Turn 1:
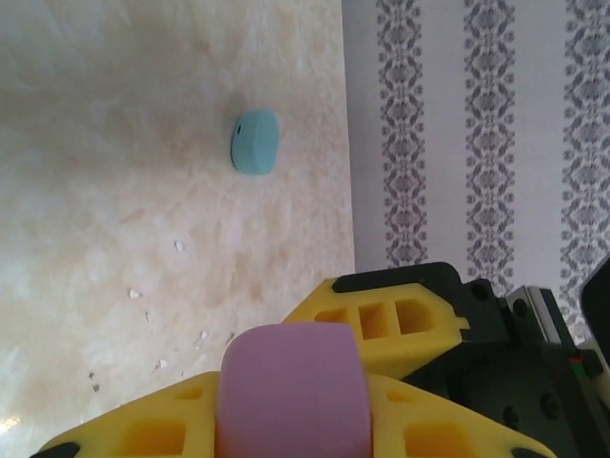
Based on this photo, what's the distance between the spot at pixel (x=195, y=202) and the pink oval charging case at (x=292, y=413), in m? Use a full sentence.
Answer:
Between the spot at pixel (x=195, y=202) and the pink oval charging case at (x=292, y=413), the distance is 0.268 m.
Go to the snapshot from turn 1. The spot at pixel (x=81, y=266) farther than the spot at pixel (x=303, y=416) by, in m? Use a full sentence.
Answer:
Relative to the camera, the spot at pixel (x=81, y=266) is deeper than the spot at pixel (x=303, y=416) by 0.157 m.
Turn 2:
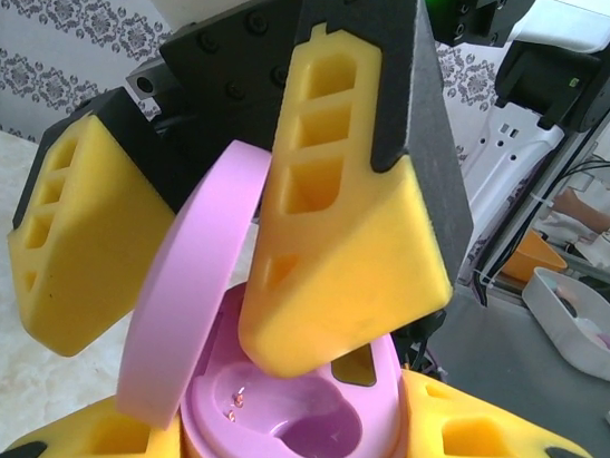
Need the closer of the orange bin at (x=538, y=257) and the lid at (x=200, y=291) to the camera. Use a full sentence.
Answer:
In the comparison between the orange bin at (x=538, y=257) and the lid at (x=200, y=291), the closer to the camera is the lid.
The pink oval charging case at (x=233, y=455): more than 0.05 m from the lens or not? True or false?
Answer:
True.
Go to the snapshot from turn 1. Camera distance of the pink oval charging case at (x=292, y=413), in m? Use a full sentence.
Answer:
Measured from the camera, the pink oval charging case at (x=292, y=413) is 0.067 m away.
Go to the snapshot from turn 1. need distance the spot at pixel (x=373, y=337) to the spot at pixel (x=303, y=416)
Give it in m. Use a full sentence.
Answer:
As the crow flies, the spot at pixel (x=373, y=337) to the spot at pixel (x=303, y=416) is 0.068 m.
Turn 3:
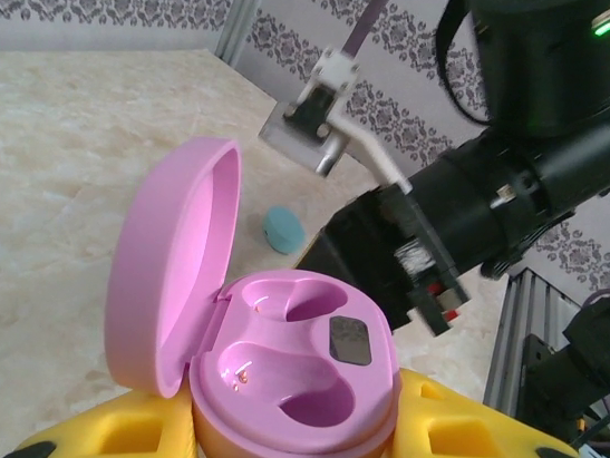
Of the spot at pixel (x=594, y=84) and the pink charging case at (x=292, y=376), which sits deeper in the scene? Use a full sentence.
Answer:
Given the spot at pixel (x=594, y=84) and the pink charging case at (x=292, y=376), the farther one from the lens is the spot at pixel (x=594, y=84).
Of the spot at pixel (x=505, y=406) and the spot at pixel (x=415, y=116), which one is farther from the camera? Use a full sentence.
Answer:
From the camera's viewpoint, the farther of the spot at pixel (x=415, y=116) and the spot at pixel (x=505, y=406) is the spot at pixel (x=415, y=116).
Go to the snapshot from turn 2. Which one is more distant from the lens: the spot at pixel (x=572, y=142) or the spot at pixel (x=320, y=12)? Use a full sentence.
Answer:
In terms of distance to the camera, between the spot at pixel (x=572, y=142) and the spot at pixel (x=320, y=12) the larger belongs to the spot at pixel (x=572, y=142).
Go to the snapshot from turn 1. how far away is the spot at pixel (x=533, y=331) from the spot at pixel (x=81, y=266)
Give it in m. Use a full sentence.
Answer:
The direct distance between the spot at pixel (x=81, y=266) and the spot at pixel (x=533, y=331) works out to 0.207 m.
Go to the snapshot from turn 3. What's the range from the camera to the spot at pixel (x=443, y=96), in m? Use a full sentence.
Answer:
Relative to the camera, the spot at pixel (x=443, y=96) sits at a depth of 0.776 m.
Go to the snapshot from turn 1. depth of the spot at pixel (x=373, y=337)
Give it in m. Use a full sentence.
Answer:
Seen from the camera, the spot at pixel (x=373, y=337) lies at a depth of 0.132 m.
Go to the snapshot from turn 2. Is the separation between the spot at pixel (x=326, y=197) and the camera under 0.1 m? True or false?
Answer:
True.
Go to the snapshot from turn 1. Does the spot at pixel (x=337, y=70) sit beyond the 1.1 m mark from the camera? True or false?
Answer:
False.
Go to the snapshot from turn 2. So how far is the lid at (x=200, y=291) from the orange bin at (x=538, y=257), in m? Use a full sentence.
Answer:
Measured in 3D, the distance from the lid at (x=200, y=291) to the orange bin at (x=538, y=257) is 1.088 m.
